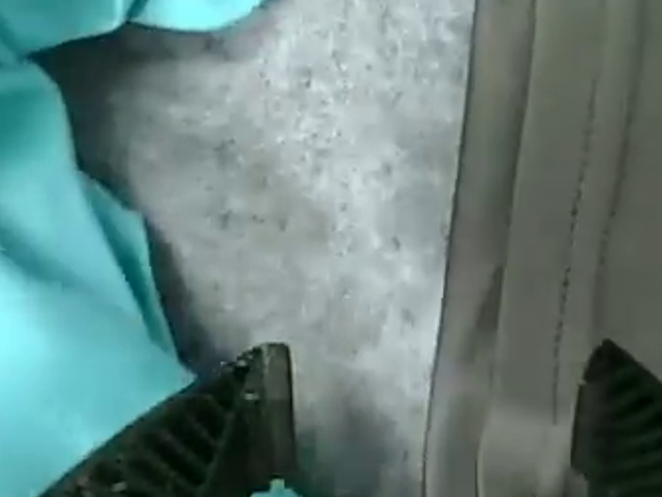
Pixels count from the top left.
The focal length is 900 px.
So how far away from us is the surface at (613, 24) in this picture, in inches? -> 5.5 inches.
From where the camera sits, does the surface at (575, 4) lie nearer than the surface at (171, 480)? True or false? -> False.
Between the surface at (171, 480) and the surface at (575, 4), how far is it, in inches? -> 3.6 inches.
